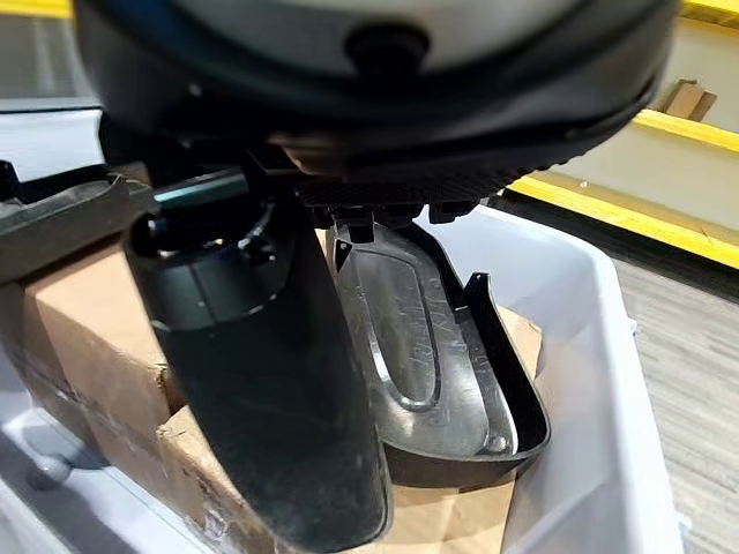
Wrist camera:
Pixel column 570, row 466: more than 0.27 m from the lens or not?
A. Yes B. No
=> B
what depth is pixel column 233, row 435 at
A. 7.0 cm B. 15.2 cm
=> A
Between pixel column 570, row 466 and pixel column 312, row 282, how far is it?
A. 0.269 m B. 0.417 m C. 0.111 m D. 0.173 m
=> D
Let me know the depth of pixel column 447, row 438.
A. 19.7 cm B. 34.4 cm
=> A
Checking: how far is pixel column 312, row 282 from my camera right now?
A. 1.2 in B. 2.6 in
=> B
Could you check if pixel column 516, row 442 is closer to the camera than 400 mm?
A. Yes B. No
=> A
